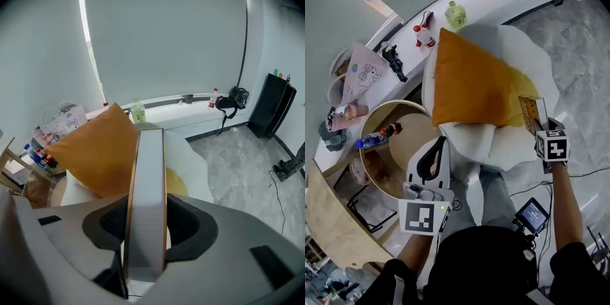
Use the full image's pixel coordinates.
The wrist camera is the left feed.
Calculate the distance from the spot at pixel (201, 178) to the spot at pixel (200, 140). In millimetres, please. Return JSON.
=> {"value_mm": 626}
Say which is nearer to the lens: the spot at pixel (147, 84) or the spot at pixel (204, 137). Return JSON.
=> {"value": "spot at pixel (147, 84)"}
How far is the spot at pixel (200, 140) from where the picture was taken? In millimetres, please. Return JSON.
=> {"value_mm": 1024}
